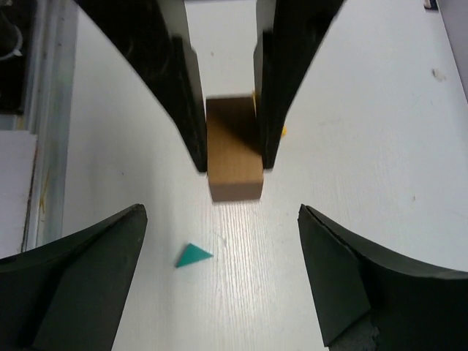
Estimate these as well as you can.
<question>Reading the image line by line, starting at the top like a page of text, which of the plain tan wooden block @ [235, 156] or the teal triangle @ [192, 254] comes later?</question>
<answer>The teal triangle</answer>
<question>Would a student be correct in claiming the camera is closer to the teal triangle @ [192, 254] than to the plain tan wooden block @ [235, 156]?</question>
<answer>No</answer>
<question>Assuming the plain tan wooden block @ [235, 156] and the teal triangle @ [192, 254] were identical in real size, which would cover fewer pixels, the plain tan wooden block @ [235, 156] or the teal triangle @ [192, 254]?</question>
<answer>The teal triangle</answer>
